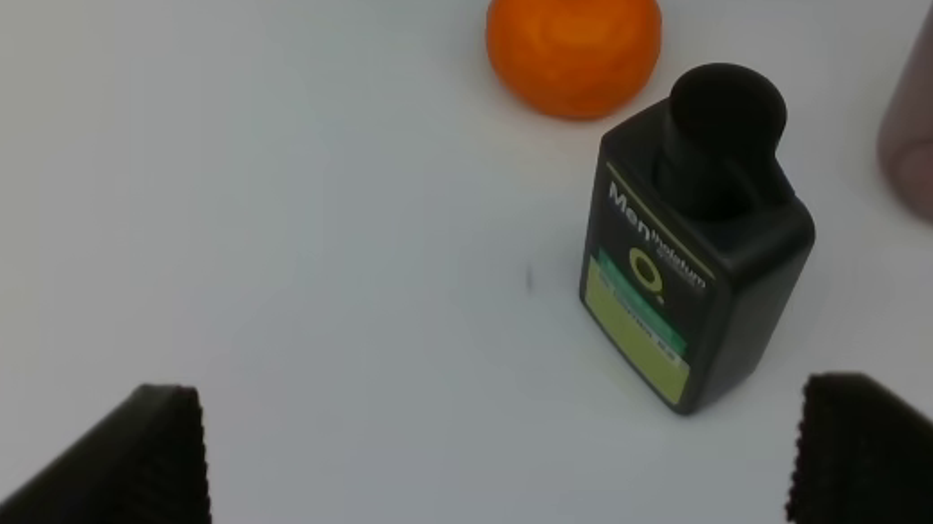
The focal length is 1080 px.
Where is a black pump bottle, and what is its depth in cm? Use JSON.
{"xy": [698, 250], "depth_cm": 31.6}
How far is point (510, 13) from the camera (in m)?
0.45
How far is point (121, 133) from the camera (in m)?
0.46
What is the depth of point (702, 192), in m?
0.31
